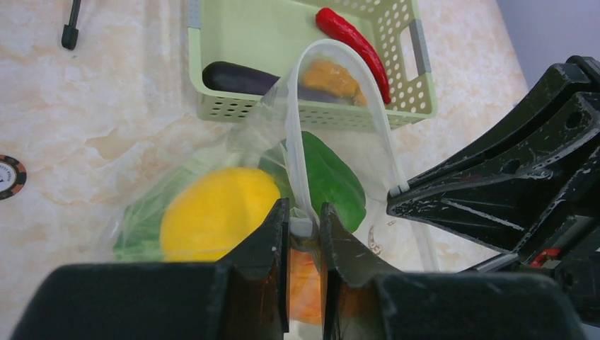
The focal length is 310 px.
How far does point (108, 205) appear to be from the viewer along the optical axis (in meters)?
0.285

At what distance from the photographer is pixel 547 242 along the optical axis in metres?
0.162

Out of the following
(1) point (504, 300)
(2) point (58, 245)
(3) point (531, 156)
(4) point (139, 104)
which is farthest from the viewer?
(4) point (139, 104)

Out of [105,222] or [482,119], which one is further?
[482,119]

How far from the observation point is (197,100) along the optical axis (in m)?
0.344

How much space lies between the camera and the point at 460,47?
586mm

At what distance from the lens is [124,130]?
30.6 cm

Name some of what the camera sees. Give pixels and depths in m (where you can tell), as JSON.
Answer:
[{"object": "red chili", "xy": [354, 42]}, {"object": "whitish zipper strip", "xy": [299, 152]}, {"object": "purple eggplant", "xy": [237, 76], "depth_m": 0.320}]

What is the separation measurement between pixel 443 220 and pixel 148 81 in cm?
31.5

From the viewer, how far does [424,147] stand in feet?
1.571

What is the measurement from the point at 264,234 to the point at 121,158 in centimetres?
26.3

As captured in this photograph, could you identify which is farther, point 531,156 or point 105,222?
point 105,222

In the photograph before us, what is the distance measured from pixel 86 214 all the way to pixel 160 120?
0.114 m

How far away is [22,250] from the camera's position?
0.252 metres

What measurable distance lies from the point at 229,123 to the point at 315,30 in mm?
198

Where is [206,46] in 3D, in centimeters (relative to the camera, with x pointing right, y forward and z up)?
(-11.7, 36.2, 14.7)

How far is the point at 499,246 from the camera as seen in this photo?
186 millimetres

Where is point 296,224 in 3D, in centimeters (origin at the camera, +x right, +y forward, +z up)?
(-0.3, 12.6, -2.2)
